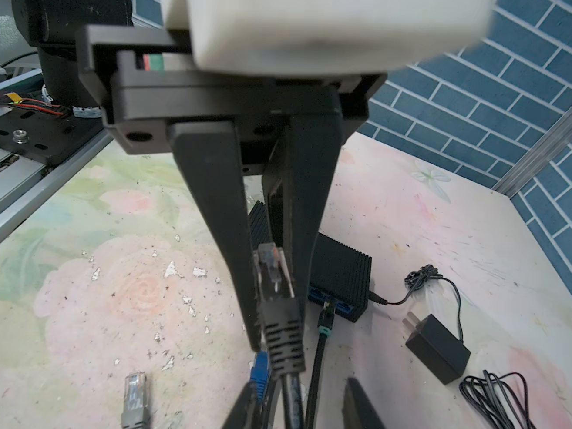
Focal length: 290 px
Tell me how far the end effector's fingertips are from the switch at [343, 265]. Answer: 21.8 cm.
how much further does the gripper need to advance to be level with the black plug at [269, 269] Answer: 2.4 cm.
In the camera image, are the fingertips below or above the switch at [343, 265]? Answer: Below.
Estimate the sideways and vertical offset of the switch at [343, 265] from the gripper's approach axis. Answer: Right 5.1 cm; down 8.4 cm.
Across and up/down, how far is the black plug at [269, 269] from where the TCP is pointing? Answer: Left 0.8 cm; up 2.9 cm.
